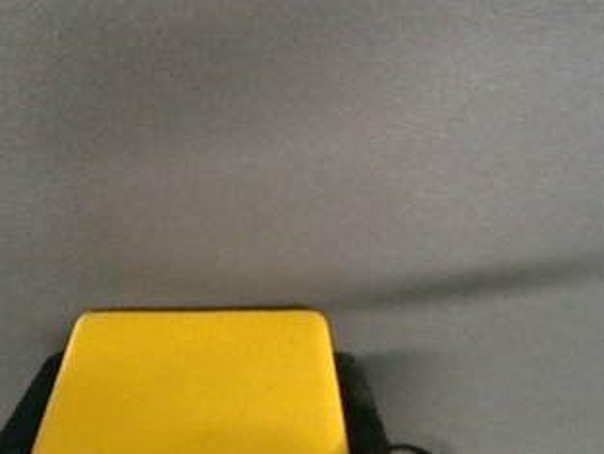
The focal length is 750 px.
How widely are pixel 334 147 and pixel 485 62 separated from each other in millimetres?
30

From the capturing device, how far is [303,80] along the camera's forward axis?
13.0cm

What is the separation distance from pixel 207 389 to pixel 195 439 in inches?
0.42

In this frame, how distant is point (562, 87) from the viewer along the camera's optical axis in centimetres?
13.6

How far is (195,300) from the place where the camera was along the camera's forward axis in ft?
0.48

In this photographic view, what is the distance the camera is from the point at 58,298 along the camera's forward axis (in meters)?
0.14

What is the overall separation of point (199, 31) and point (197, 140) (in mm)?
20

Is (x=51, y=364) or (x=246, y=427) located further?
(x=51, y=364)

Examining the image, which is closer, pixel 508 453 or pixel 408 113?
pixel 408 113

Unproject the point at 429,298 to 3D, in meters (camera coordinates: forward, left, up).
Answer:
(0.153, -0.025, -0.014)

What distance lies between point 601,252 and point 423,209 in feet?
0.12

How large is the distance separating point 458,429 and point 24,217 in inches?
3.97

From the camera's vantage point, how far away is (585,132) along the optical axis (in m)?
0.14

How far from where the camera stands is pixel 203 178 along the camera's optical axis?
5.37 inches

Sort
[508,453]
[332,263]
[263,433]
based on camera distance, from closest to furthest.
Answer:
[263,433], [332,263], [508,453]

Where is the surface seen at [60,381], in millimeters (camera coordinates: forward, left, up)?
(127, 41, -26)

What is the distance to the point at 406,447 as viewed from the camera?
5.00 inches

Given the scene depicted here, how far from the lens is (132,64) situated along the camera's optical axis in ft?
0.41

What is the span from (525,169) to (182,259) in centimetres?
6.7

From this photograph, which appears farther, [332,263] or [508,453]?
[508,453]

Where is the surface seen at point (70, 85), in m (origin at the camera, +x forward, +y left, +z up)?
(0.126, 0.040, 0.024)

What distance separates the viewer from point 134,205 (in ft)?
0.45

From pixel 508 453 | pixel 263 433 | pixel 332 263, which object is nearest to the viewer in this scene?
pixel 263 433
